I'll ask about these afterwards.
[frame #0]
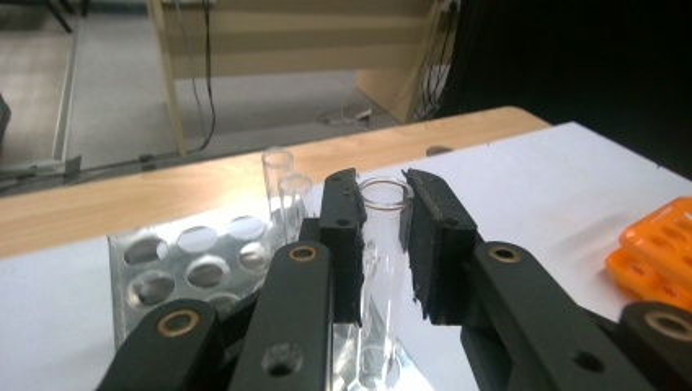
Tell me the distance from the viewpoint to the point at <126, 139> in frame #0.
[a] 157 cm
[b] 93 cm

[a] 157 cm

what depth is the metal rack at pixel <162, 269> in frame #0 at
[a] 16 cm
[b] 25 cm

[a] 16 cm

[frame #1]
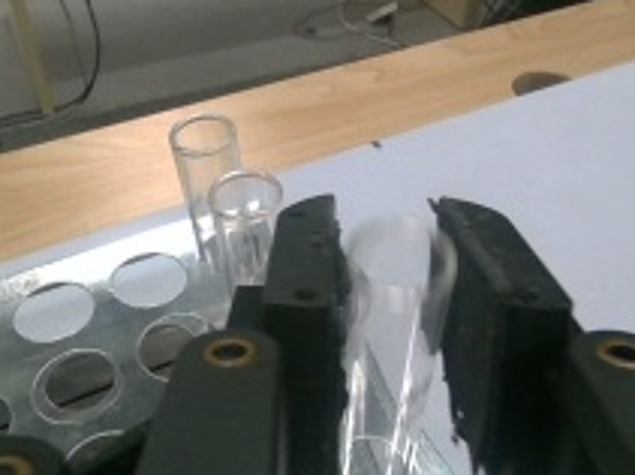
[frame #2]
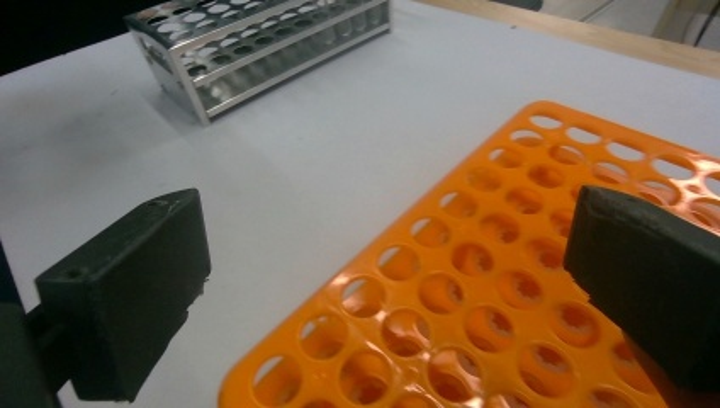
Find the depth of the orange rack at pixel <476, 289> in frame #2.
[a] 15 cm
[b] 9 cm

[a] 15 cm

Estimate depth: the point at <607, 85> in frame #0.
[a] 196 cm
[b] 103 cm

[b] 103 cm

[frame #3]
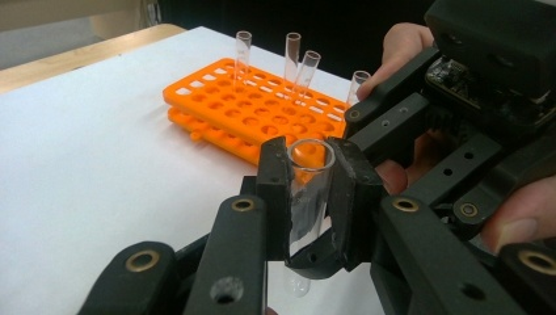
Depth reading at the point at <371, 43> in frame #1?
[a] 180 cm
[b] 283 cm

[a] 180 cm

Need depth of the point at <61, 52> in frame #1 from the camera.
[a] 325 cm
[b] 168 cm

[b] 168 cm

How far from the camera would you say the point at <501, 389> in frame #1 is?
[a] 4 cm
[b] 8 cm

[b] 8 cm

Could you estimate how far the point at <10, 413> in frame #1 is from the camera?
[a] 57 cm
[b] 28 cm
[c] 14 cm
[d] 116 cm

[c] 14 cm

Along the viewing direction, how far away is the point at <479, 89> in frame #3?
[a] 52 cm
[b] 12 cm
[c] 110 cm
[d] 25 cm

[b] 12 cm

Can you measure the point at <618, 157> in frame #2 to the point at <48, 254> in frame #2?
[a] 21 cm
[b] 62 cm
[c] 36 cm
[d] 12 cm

[c] 36 cm

